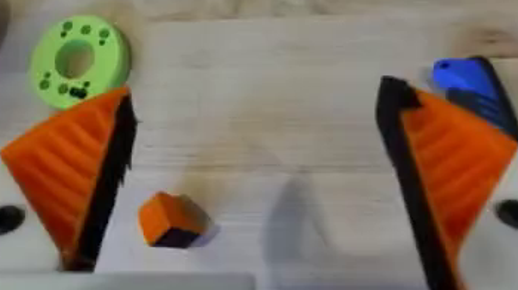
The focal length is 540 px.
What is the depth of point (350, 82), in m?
0.46
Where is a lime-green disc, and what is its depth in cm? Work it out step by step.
Position in the image: (82, 51)
Edge pixels: (29, 78), (125, 39)
Span in pixels = √((125 - 29)² + (78 - 39)²) = 104 px
Real span ≈ 9.5 cm
Distance = focal length × real span / span in pixels = 540 × 9.5 / 104 = 49.3 cm
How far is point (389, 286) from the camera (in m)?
0.40
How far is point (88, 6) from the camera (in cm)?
53.6
